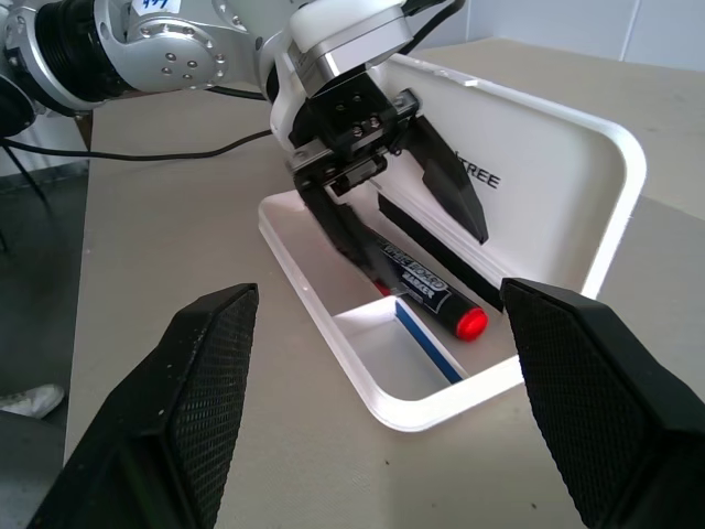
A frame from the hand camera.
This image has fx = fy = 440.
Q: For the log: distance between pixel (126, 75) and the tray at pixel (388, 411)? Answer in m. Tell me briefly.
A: The actual distance between pixel (126, 75) and the tray at pixel (388, 411) is close to 0.249 metres.
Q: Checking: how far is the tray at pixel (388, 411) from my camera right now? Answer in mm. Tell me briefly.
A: The camera sees the tray at pixel (388, 411) at a depth of 193 millimetres.
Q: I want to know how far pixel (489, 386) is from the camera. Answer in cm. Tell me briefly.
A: The z-distance from the camera to pixel (489, 386) is 20.3 centimetres.
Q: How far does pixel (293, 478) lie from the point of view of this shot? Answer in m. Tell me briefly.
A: The camera is separated from pixel (293, 478) by 0.184 metres.
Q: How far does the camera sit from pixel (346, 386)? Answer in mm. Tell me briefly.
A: In camera coordinates, pixel (346, 386) has a depth of 219 millimetres.
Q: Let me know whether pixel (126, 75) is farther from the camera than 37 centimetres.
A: no
